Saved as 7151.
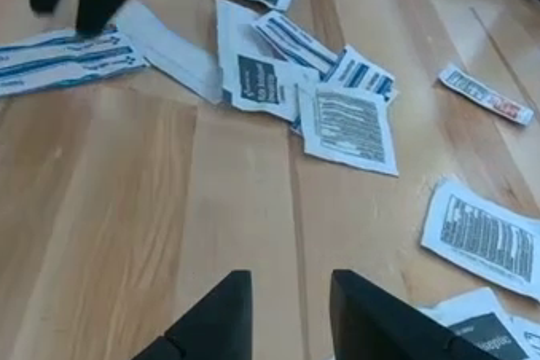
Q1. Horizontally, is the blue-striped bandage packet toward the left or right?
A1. Left.

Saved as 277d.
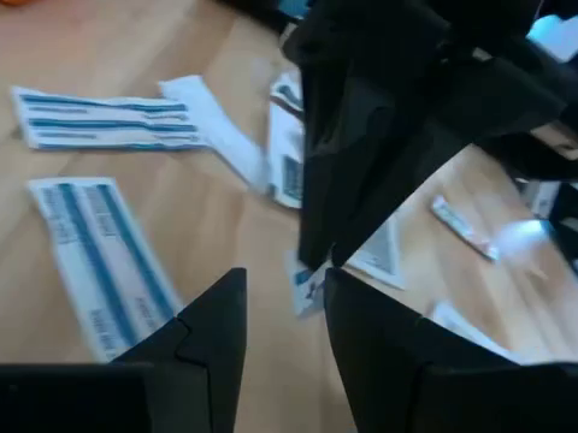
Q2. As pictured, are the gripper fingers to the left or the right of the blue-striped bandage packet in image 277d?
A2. Right.

